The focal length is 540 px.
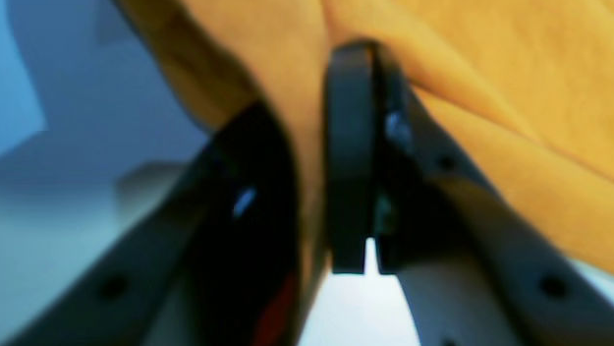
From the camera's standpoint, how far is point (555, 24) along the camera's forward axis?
0.191 m

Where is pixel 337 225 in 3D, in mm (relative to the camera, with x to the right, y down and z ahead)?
(6, 9, 100)

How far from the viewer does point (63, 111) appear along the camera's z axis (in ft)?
0.457

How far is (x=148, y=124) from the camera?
5.86 inches

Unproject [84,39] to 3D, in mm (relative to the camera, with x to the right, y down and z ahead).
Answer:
(-56, -34, 137)

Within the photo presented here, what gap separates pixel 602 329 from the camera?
0.059 m

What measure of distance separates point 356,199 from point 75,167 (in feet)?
0.275

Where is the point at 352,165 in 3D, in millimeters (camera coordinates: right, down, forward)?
(8, -2, 96)

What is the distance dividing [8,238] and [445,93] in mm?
132

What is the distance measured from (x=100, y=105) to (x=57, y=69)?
0.045ft

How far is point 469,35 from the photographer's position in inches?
6.91

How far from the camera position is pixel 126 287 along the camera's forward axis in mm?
70

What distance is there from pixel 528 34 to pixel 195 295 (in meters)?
0.160

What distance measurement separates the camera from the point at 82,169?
0.145m

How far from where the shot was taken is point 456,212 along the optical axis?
7.5cm

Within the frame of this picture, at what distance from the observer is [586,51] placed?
0.651 feet

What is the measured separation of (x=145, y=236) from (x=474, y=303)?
0.045 metres
